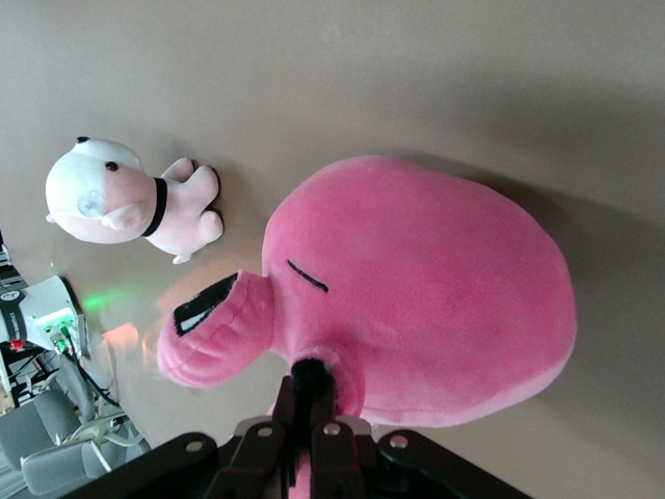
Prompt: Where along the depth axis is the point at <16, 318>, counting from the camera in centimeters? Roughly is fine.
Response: Its depth is about 95 centimeters.

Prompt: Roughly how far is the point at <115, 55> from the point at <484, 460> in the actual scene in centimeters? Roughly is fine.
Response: 70 centimeters or so.

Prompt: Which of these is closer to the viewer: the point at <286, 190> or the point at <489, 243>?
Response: The point at <489, 243>, by the look of it.

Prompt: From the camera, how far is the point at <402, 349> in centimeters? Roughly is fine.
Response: Close to 17 centimeters.

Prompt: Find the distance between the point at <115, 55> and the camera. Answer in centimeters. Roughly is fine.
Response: Close to 59 centimeters.

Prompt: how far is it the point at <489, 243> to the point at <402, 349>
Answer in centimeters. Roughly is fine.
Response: The distance is about 6 centimeters.

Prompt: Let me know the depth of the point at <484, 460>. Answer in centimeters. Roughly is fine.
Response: 35 centimeters or so.

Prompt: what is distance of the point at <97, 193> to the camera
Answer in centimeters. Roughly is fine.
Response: Somewhere near 40 centimeters.

